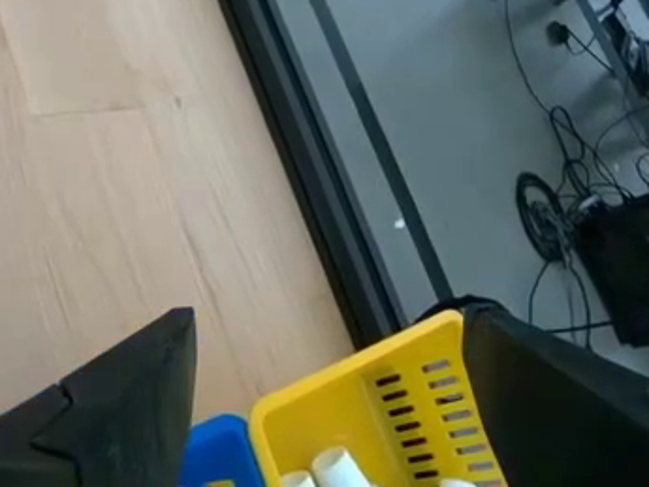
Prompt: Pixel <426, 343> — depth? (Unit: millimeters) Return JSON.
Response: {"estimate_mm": 245}

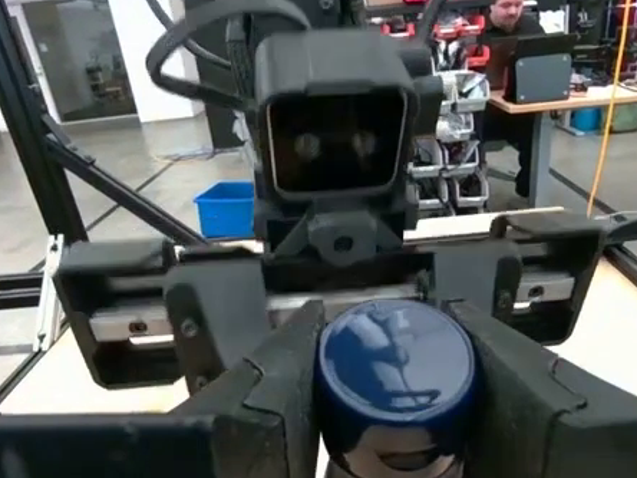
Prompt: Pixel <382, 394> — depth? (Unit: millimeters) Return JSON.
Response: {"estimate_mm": 78}

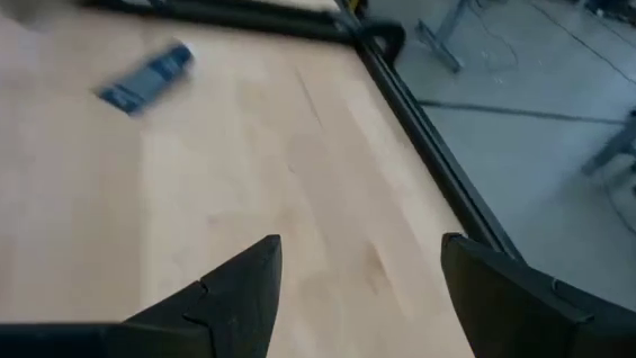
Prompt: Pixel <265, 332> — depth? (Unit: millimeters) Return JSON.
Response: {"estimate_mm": 86}

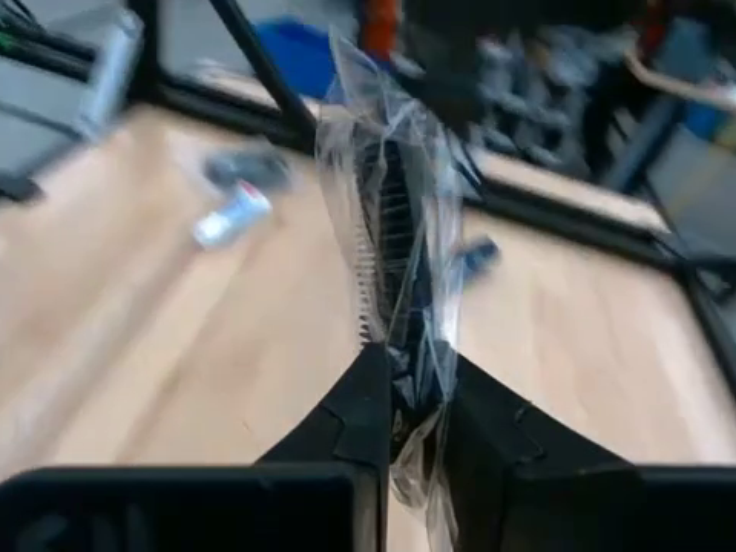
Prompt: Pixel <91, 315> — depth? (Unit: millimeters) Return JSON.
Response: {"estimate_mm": 376}

